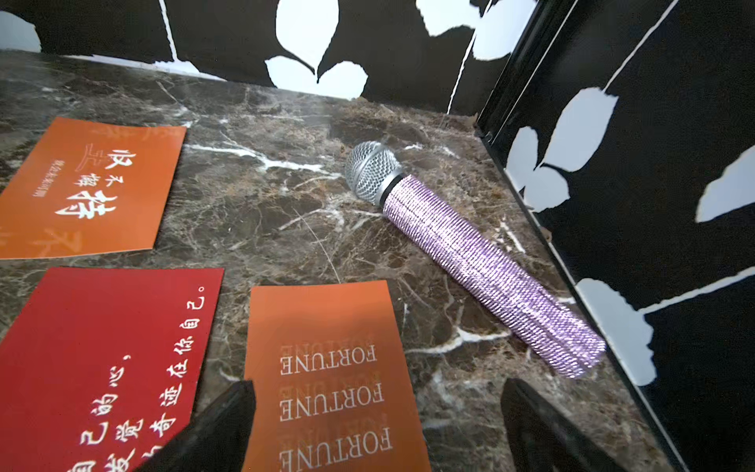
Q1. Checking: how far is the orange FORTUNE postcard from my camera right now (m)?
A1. The orange FORTUNE postcard sits about 0.169 m away.

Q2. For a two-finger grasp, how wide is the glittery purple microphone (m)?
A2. About 0.041 m.

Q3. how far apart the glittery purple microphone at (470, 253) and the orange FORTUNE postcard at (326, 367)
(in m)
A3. Approximately 0.134 m.

